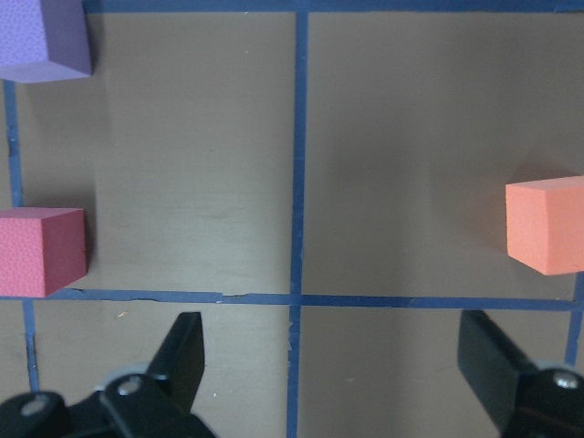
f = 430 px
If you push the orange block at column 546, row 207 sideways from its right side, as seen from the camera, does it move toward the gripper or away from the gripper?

toward the gripper

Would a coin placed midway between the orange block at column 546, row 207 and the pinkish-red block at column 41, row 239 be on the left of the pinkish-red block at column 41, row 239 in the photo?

no

